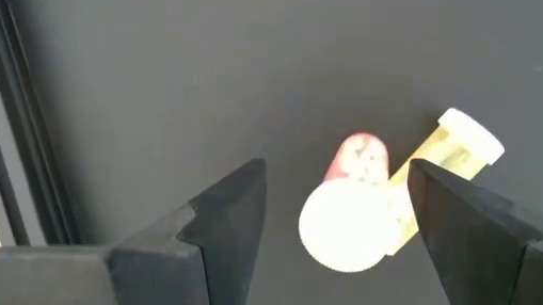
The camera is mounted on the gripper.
How far must you still advance to be level with the white cap located at (468,132)?
A: 28 mm
B: 17 mm
A
How far must I translate sideways so my jaws align with the white cap located at (468,132)?
A: right: 54 mm
B: left: 54 mm
A
In the wrist cam view, is the white cap located at (468,132) up or down from where the gripper points, and by how much, in millimeters?
Up: 3 mm
